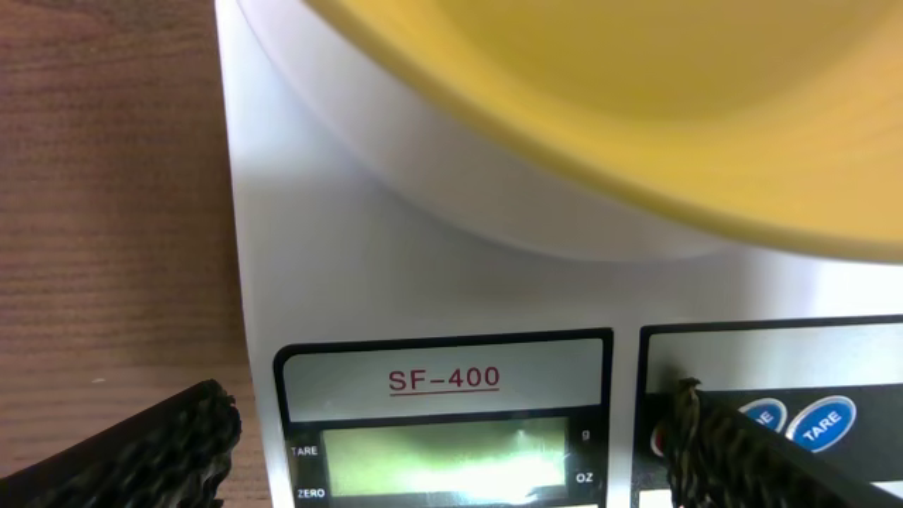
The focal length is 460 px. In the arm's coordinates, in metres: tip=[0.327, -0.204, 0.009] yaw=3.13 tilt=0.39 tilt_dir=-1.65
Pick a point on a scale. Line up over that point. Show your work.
Scale: pixel (469, 361)
Going straight down, the gripper lands at: (450, 416)
Error right in the picture ≈ 0.004 m
Error up in the picture ≈ 0.012 m
Picture right, in the arm's axes = (cos(yaw), sin(yaw)) = (cos(3.13), sin(3.13)) = (-1.000, 0.012)
Picture up, in the arm's axes = (-sin(yaw), cos(yaw)) = (-0.012, -1.000)
Move = error right × picture right + error up × picture up = 0.004 × (-1.000, 0.012) + 0.012 × (-0.012, -1.000) = (-0.004, -0.012) m
Target = tip + move = (0.327, -0.204) + (-0.004, -0.012) = (0.323, -0.216) m
Distance to move = √((-0.004)² + (-0.012)²) = 0.013 m
Lined up to begin with (within 0.02 m)? 0.013 < 0.02, so yes
